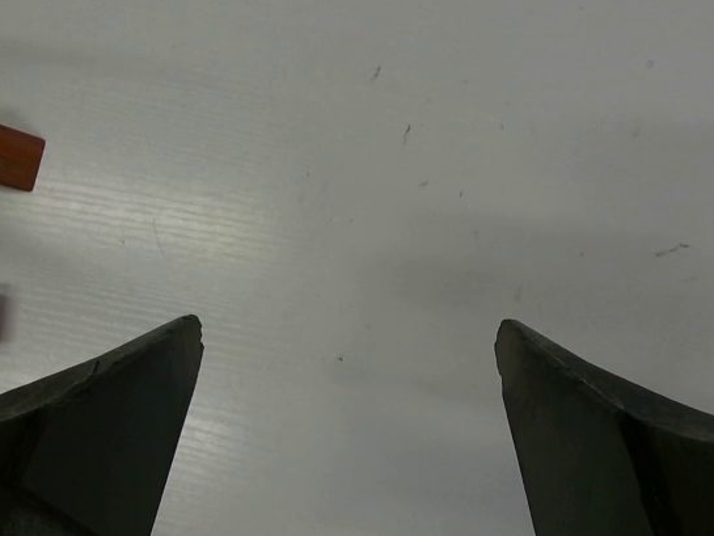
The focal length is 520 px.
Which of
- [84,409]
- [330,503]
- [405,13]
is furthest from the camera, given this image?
[405,13]

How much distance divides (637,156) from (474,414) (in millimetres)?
159

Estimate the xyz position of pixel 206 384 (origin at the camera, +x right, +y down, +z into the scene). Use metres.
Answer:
(-0.076, 0.059, 0.262)

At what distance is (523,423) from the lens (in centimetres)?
12.2

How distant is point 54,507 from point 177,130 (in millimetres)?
226

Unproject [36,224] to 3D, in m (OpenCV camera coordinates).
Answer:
(-0.169, -0.023, 0.272)

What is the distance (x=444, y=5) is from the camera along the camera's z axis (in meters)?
0.276

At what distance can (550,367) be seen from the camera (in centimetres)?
10.5

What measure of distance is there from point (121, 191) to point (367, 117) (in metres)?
0.136

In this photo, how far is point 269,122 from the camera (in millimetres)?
273

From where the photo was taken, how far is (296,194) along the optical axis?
269 mm

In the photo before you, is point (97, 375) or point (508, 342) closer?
point (97, 375)

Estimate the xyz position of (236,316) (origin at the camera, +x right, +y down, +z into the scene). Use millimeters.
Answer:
(-61, 25, 264)

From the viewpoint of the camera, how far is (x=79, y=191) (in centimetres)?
27.2

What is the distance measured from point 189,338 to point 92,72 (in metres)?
0.208

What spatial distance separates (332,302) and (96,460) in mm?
174

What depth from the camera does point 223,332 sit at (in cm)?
26.4

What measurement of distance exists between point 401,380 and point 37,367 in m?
0.187

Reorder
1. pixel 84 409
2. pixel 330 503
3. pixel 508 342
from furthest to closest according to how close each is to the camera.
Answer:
1. pixel 330 503
2. pixel 508 342
3. pixel 84 409

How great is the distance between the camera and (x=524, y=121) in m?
0.269

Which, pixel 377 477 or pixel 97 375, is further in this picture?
pixel 377 477

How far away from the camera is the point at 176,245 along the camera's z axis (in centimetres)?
26.9
